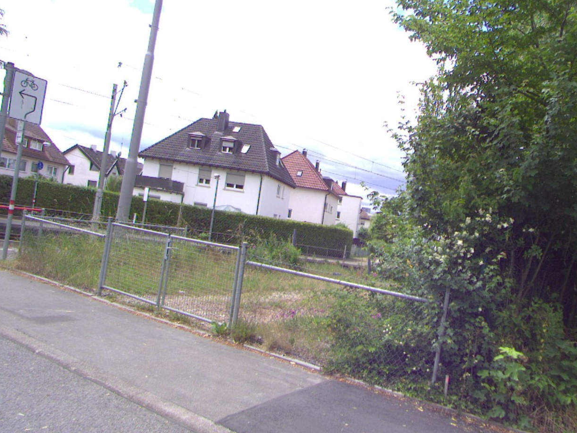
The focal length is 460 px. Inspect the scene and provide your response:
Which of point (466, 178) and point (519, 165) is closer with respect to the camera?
point (519, 165)

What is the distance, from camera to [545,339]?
4.17m

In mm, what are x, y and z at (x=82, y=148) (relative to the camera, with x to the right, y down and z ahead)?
(-30152, -9615, 74022)

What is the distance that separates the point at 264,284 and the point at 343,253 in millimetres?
25971

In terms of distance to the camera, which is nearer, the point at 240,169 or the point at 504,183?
the point at 504,183

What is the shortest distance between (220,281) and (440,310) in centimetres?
700

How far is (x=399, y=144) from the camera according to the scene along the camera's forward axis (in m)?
4.56

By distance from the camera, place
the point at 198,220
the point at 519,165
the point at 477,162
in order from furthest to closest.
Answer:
1. the point at 198,220
2. the point at 477,162
3. the point at 519,165

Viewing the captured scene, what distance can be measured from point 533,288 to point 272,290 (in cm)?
675

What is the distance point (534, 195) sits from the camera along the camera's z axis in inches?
165

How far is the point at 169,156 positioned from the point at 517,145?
41.5 metres

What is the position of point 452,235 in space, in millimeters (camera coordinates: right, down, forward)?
(1796, 197, 4902)

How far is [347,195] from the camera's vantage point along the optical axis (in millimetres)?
75661

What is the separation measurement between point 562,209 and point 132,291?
673cm

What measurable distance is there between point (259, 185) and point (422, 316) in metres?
36.9

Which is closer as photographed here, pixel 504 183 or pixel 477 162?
pixel 504 183

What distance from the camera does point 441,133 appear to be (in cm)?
467

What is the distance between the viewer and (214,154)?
43252 mm

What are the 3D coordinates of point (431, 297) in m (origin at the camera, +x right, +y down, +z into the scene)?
(1.44, 0.78, 4.49)

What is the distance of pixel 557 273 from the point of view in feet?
16.6

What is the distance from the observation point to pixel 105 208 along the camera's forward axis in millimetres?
27507

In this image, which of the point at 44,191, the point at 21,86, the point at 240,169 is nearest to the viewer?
the point at 21,86

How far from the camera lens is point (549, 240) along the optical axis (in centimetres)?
457
